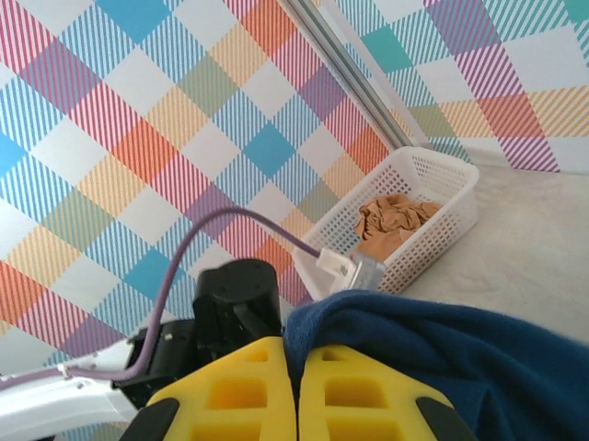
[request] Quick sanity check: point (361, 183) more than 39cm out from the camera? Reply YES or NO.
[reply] YES.
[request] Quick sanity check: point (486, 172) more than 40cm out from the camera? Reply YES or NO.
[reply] YES.
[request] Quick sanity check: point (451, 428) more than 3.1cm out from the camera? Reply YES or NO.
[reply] YES.
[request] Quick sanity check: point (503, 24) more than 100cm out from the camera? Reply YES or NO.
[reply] NO.
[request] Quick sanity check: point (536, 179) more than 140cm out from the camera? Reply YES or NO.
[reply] NO.
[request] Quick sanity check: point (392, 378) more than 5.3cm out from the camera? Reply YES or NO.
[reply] YES.
